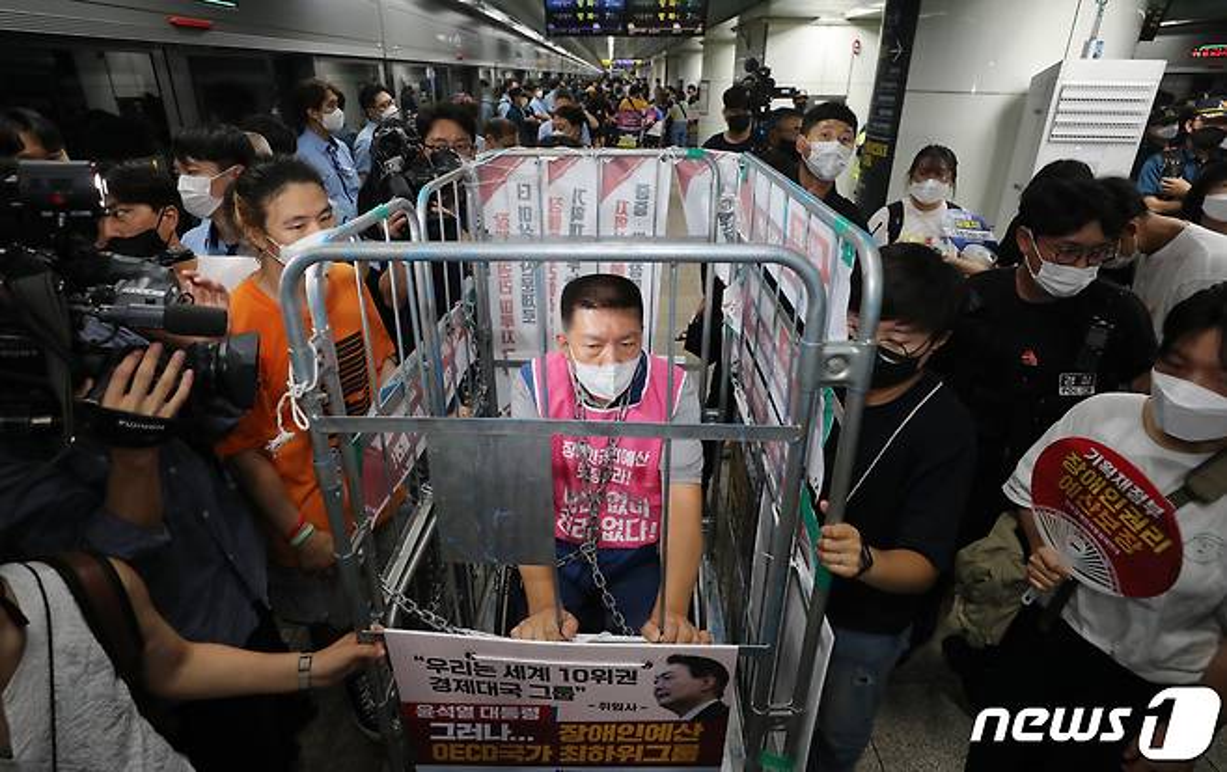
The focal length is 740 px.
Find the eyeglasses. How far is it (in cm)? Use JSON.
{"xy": [1078, 252], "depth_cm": 143.3}
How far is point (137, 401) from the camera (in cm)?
94.2
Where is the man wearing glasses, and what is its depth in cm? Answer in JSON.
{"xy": [1043, 332], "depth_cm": 148.4}
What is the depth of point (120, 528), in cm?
99.8
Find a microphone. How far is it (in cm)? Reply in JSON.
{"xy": [168, 317], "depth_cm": 93.2}
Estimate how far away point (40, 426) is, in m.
0.907
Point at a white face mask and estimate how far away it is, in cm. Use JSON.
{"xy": [1060, 276], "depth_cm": 144.0}
